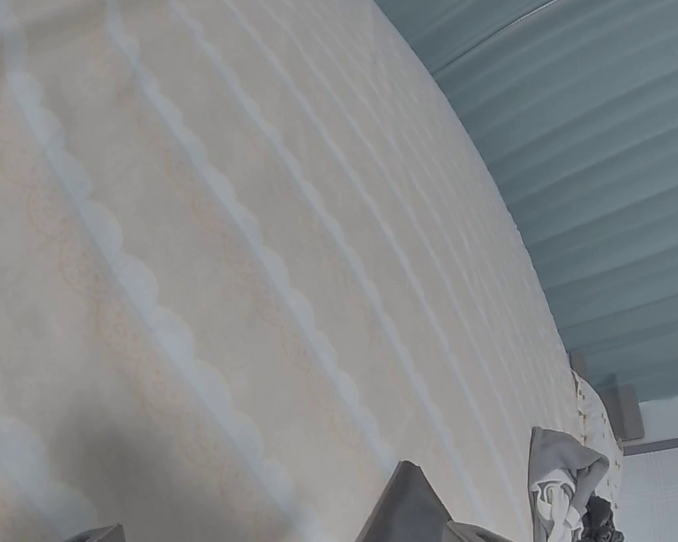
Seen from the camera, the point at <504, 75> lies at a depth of 1.23 m.
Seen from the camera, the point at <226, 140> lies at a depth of 0.22 m.
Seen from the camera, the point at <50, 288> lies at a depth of 0.10 m.
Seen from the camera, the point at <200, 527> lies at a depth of 0.10 m.
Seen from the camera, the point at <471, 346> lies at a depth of 0.39 m.
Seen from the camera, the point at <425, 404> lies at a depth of 0.26 m.
